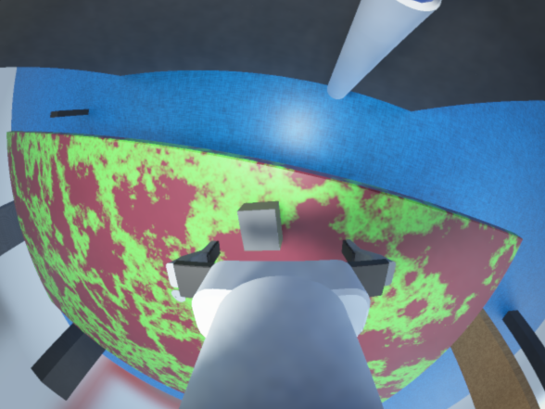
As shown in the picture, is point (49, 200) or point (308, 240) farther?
point (49, 200)

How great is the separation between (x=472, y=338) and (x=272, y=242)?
56.61 inches

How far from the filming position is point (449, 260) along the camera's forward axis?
230 millimetres

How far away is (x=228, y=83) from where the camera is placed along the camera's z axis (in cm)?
88.2

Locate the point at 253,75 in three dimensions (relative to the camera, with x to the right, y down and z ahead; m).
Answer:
(-0.089, -0.587, 0.855)

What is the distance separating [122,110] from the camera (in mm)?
1007

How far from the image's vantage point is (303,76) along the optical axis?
76.6cm

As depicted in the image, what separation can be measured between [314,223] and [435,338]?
1.228ft

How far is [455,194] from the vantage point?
85.1 cm

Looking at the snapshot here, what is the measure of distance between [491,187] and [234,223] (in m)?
1.433

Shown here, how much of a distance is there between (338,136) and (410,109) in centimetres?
36.9

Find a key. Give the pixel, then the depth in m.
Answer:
[176,295], 0.330 m

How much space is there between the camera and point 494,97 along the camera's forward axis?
0.262 meters

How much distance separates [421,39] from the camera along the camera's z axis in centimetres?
23.4

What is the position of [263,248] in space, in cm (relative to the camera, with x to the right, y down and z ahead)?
(-1.0, 4.9, 23.6)

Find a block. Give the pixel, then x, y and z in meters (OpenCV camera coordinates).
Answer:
[260, 225], at (-0.012, 0.023, 0.227)

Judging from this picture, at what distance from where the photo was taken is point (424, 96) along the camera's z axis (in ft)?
1.705

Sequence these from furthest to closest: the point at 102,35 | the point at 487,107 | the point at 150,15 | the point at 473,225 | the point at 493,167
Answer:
the point at 493,167 → the point at 487,107 → the point at 102,35 → the point at 150,15 → the point at 473,225

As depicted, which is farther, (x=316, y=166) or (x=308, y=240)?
(x=316, y=166)
